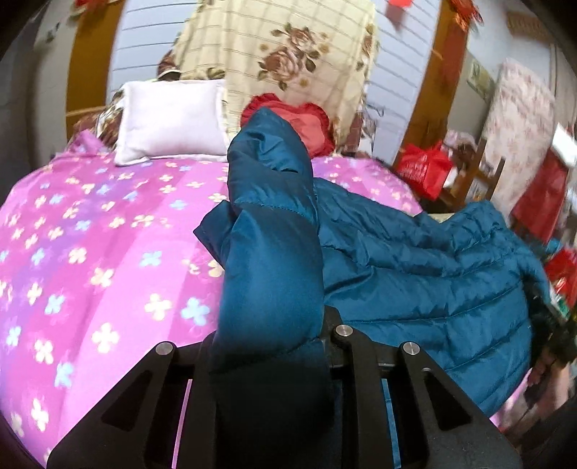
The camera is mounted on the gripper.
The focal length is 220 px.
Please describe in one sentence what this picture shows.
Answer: A black gripper is positioned at a dark blue, quilted-looking piece of fabric above a bed with a pink floral cover, with a white pillow and a red cushion towards the back.
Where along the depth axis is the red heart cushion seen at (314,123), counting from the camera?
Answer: approx. 994 millimetres
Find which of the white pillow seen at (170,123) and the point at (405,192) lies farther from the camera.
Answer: the point at (405,192)
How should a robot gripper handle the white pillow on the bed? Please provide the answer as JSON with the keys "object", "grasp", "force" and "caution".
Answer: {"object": "white pillow", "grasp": "pinch an edge or corner of the pillow between the fingers", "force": "gentle but firm enough to compress the soft material", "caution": "avoid catching the bed cover or nearby fabric while lifting"}
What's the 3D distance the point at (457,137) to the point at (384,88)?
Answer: approx. 542 millimetres
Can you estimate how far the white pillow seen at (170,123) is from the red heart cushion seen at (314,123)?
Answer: approx. 680 millimetres
